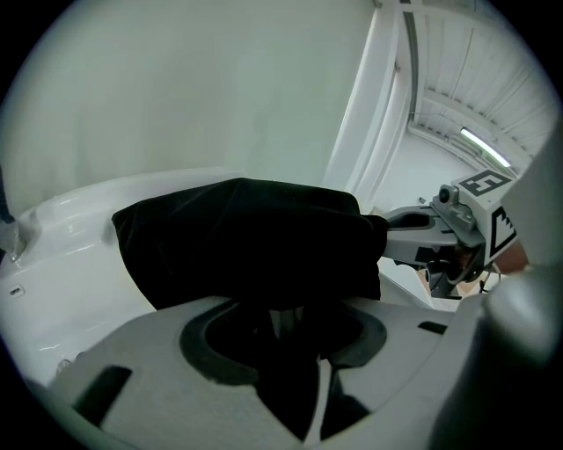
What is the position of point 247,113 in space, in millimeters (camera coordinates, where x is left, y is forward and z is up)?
(107, 349, 354)

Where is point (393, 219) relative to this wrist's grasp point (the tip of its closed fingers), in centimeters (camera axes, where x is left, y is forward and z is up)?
(-13.4, 2.9, 5.9)

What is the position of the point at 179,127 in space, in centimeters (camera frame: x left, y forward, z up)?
(26.0, 24.8, 24.8)

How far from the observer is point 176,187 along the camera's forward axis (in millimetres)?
205

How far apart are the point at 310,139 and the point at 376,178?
4.768 ft

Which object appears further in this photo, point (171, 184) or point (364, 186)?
point (364, 186)

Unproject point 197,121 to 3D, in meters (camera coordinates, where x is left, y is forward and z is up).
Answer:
(0.224, 0.270, 0.275)

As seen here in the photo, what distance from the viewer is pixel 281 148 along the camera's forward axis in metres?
0.53

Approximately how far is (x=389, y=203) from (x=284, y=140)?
9.402 ft

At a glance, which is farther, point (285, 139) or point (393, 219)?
point (285, 139)

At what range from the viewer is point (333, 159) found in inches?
35.27

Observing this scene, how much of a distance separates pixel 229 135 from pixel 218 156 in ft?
0.24

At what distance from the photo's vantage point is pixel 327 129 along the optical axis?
2.208 ft

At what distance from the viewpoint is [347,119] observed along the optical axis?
2.392 feet

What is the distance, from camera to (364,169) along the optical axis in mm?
1506

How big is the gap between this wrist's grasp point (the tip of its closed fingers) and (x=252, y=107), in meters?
0.50

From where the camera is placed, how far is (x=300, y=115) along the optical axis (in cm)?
48.8

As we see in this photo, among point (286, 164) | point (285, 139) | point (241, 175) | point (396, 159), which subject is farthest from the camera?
point (396, 159)

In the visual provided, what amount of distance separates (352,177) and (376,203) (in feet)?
6.90

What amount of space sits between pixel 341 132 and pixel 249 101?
746 millimetres

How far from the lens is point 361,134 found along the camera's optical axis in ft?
2.38

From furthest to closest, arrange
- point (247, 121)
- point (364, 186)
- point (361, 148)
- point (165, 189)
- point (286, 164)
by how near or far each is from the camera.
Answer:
1. point (364, 186)
2. point (361, 148)
3. point (286, 164)
4. point (247, 121)
5. point (165, 189)

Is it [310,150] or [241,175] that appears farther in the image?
[310,150]

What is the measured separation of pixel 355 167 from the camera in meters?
0.85

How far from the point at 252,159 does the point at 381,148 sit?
70.64 inches

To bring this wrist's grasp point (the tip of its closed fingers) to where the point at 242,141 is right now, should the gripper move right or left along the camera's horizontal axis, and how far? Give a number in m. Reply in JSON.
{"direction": "left", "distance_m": 0.138}
